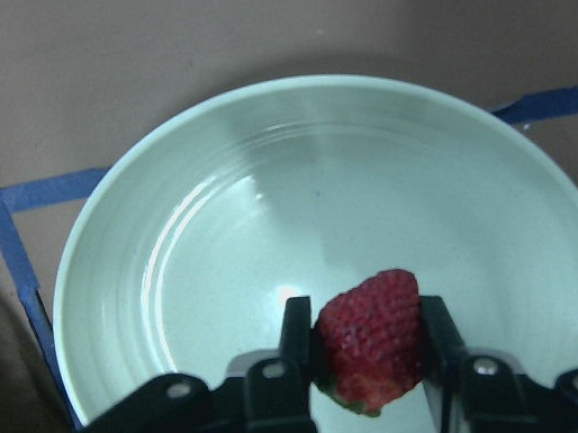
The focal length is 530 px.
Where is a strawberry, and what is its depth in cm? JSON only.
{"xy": [368, 326], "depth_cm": 13.7}
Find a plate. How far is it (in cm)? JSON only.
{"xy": [300, 186], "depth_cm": 18.6}
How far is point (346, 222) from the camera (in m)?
0.191
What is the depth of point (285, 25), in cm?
17.4
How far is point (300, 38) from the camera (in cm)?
17.5
